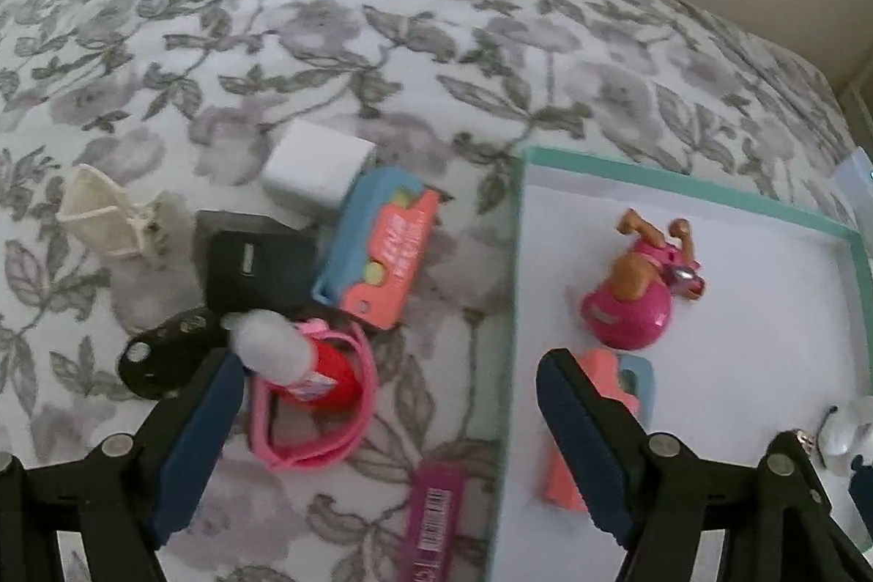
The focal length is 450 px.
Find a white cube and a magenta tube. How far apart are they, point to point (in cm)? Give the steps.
White cube: pixel (315, 167), depth ≈ 20.9 cm
Magenta tube: pixel (425, 538), depth ≈ 15.1 cm
Gap across the image ≈ 16.1 cm
Depth gap = 20.9 - 15.1 = 5.8 cm
Distance = sqrt(gap across the image^2 + depth gap^2) = sqrt(16.1^2 + 5.8^2) = 17.1 cm
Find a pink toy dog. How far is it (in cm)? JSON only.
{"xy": [635, 300], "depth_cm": 16.7}
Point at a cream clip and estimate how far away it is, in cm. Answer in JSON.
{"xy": [110, 211], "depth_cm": 17.3}
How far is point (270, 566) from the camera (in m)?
0.151
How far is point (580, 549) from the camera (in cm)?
15.2
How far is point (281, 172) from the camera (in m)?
0.208
